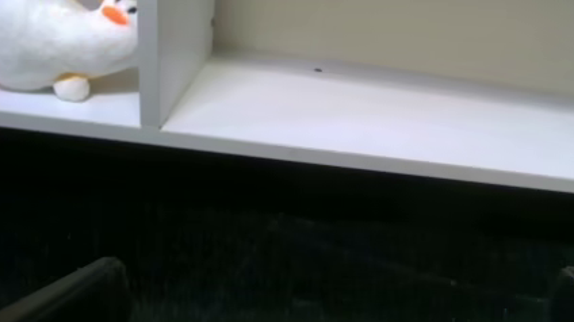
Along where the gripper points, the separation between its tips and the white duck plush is twenty-one centimetres.
